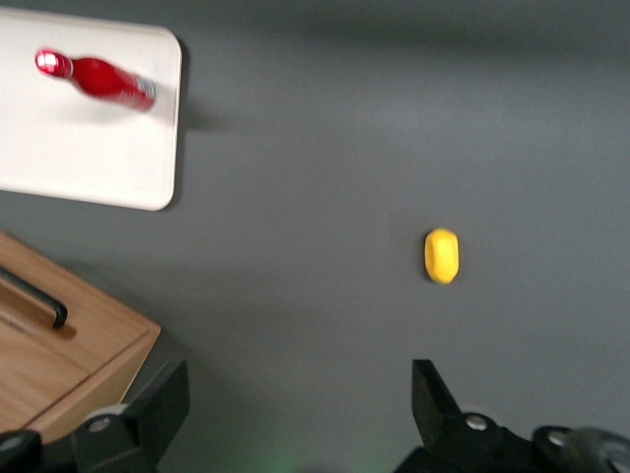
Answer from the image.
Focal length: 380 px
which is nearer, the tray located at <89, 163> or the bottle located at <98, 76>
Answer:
the bottle
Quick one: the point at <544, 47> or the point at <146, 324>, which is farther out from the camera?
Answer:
the point at <146, 324>
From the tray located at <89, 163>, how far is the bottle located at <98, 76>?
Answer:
approx. 0.197m
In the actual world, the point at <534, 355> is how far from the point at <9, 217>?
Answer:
approx. 0.898m
